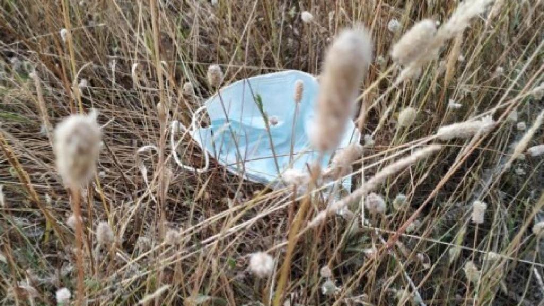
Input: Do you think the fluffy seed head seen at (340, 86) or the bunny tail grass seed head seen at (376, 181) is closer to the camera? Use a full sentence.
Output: Depth-wise, of the fluffy seed head seen at (340, 86) and the bunny tail grass seed head seen at (376, 181), the nearer is the fluffy seed head.
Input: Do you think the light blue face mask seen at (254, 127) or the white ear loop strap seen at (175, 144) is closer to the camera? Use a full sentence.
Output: Depth-wise, of the light blue face mask seen at (254, 127) and the white ear loop strap seen at (175, 144), the nearer is the white ear loop strap.
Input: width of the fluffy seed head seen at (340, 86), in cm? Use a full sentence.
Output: The real-world width of the fluffy seed head seen at (340, 86) is close to 1.5 centimetres.
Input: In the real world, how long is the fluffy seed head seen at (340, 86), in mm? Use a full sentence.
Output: The actual length of the fluffy seed head seen at (340, 86) is close to 51 millimetres.
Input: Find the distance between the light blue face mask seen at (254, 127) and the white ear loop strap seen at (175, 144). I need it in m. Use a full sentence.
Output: The actual distance between the light blue face mask seen at (254, 127) and the white ear loop strap seen at (175, 144) is close to 0.139 metres.
